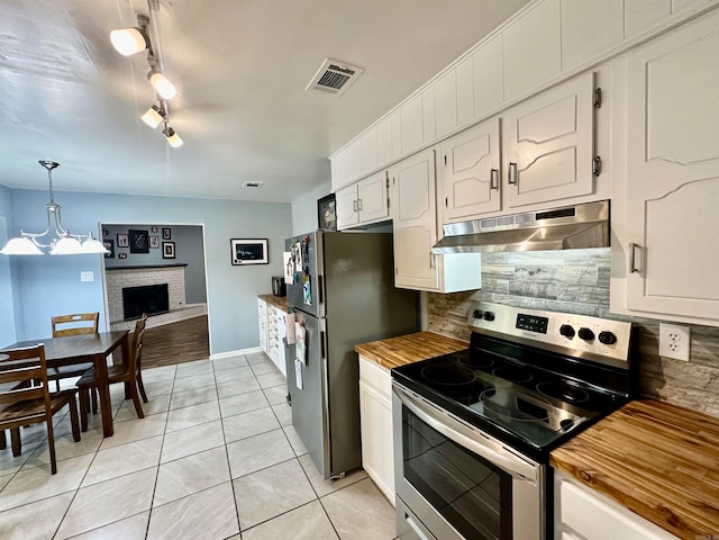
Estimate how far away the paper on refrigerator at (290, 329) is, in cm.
237.1
